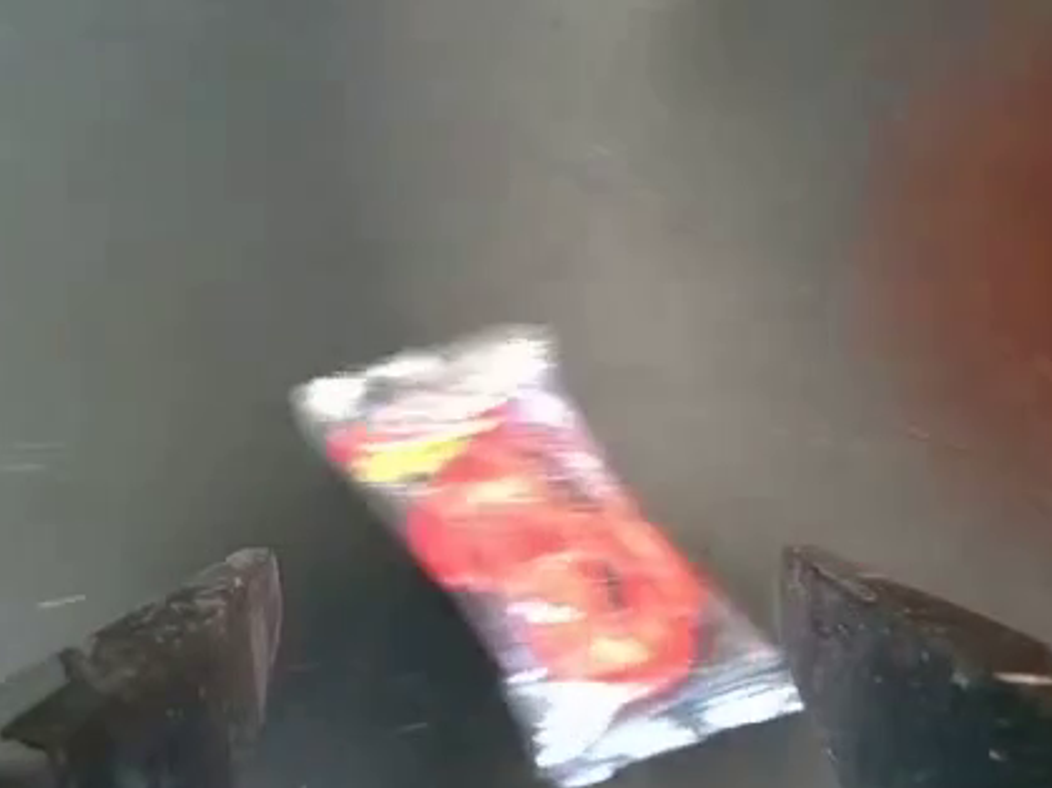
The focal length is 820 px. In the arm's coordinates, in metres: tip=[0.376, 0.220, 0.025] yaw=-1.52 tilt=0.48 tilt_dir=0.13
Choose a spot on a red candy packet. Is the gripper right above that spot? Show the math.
Red candy packet: pixel (644, 666)
Spot straight below the gripper: (534, 575)
Error right in the picture ≈ 0.017 m
Error up in the picture ≈ -0.014 m
Picture right, in the arm's axes = (cos(yaw), sin(yaw)) = (cos(-1.52), sin(-1.52)) = (0.051, -0.999)
Picture up, in the arm's axes = (-sin(yaw), cos(yaw)) = (0.999, 0.051)
Move = error right · picture right + error up · picture up = 0.017 · (0.051, -0.999) + (-0.014) · (0.999, 0.051) = (-0.013, -0.018) m
New position = tip + move = (0.376, 0.220) + (-0.013, -0.018) = (0.363, 0.202) m
Length of the move = √((-0.013)² + (-0.018)²) = 0.022 m
Lined up (within 0.02 m)? 0.022 ≥ 0.02, so no
